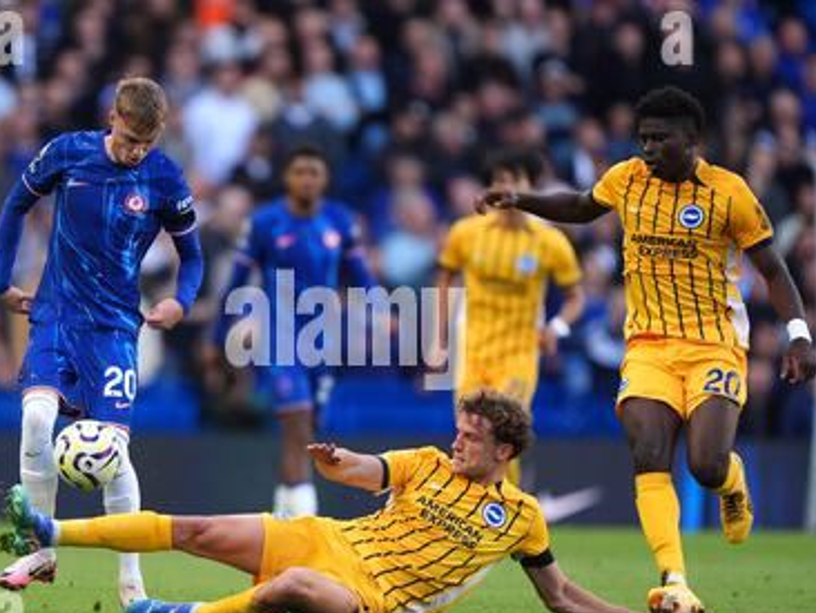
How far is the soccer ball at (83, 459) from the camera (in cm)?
1002.3
